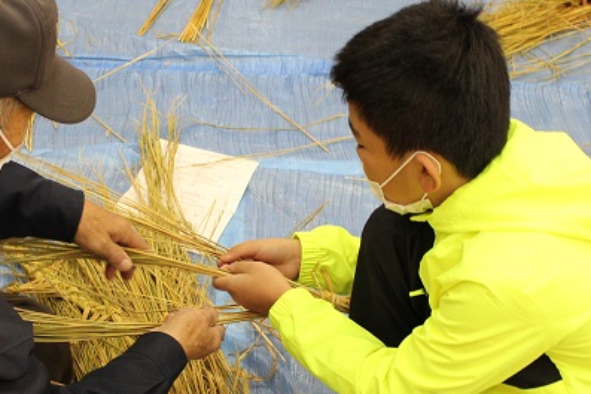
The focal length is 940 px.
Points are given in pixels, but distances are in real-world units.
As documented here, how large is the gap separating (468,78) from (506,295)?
0.29 metres

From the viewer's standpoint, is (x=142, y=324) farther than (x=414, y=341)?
Yes

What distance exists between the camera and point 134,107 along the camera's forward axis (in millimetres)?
2427

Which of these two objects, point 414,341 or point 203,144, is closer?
point 414,341

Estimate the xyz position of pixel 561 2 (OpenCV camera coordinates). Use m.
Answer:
(0.80, -0.59, 2.89)

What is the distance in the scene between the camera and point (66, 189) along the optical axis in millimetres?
1597

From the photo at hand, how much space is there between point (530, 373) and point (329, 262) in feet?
1.58

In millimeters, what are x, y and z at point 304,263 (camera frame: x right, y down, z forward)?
(16, 124, 1734)

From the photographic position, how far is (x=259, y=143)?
2.38 metres

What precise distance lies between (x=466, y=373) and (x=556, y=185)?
0.29 m

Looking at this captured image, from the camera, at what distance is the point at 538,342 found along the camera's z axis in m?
1.29

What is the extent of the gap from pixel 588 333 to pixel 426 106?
0.39 meters

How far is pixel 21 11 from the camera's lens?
3.53 ft

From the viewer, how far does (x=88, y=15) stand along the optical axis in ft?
8.94

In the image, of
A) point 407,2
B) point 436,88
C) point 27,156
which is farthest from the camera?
point 407,2

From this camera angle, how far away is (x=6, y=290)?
70.3 inches

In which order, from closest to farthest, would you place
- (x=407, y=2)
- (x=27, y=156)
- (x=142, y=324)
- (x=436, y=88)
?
(x=436, y=88) < (x=142, y=324) < (x=27, y=156) < (x=407, y=2)

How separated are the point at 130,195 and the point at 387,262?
799mm

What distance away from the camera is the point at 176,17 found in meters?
2.75

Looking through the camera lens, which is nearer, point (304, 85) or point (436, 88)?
point (436, 88)

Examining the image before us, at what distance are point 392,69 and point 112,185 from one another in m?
1.11

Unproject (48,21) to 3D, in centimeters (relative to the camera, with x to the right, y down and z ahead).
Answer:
(-29, -21, 111)

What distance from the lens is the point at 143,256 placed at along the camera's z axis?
1716 mm
